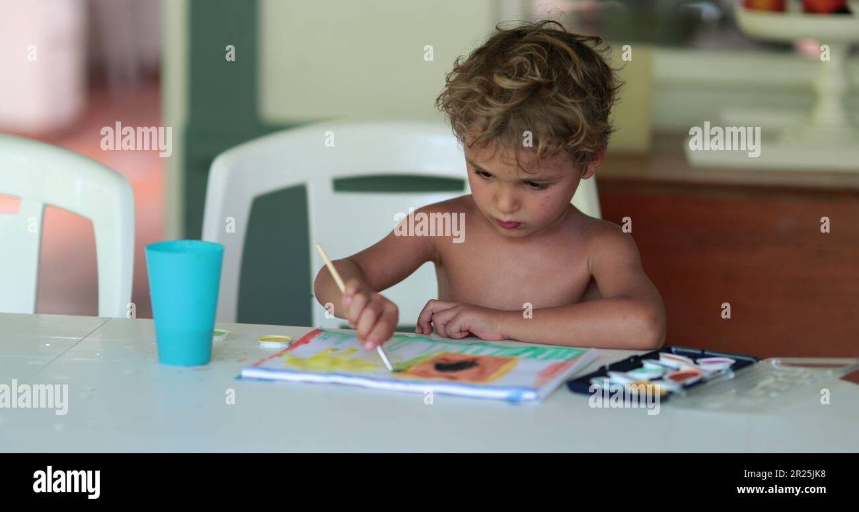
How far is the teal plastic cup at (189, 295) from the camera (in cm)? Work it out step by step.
Endpoints: (184, 239), (184, 366)
Actual size ≈ 12.4 cm
Apparent size = 366 − 239 = 127 px
Focal length ≈ 2410 px
Depth = focal length × actual size / apparent size = 2410 × 12.4 / 127 = 235.3 cm
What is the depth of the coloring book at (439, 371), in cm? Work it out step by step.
Endpoints: (241, 376), (594, 351)
Actual size ≈ 34.3 cm
Apparent size = √((594 − 241)² + (376 − 351)²) = 354 px
Depth = focal length × actual size / apparent size = 2410 × 34.3 / 354 = 233.5 cm
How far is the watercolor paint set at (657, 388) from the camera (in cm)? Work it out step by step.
Endpoints: (567, 386), (757, 359)
Actual size ≈ 18.5 cm
Apparent size = √((757 − 567)² + (386 − 359)²) = 192 px
Depth = focal length × actual size / apparent size = 2410 × 18.5 / 192 = 232.2 cm
